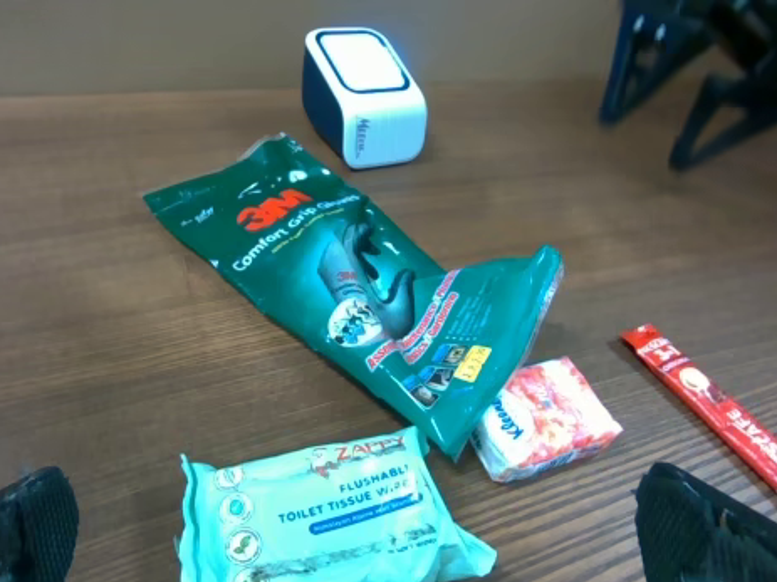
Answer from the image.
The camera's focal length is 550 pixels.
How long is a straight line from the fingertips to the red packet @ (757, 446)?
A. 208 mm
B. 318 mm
B
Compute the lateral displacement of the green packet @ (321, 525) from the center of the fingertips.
left by 15 mm
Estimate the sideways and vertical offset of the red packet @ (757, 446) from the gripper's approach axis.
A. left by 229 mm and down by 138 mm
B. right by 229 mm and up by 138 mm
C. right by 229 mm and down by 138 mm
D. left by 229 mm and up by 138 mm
C
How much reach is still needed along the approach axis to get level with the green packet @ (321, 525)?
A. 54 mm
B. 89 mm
B
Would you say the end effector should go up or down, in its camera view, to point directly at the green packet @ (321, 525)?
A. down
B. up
A
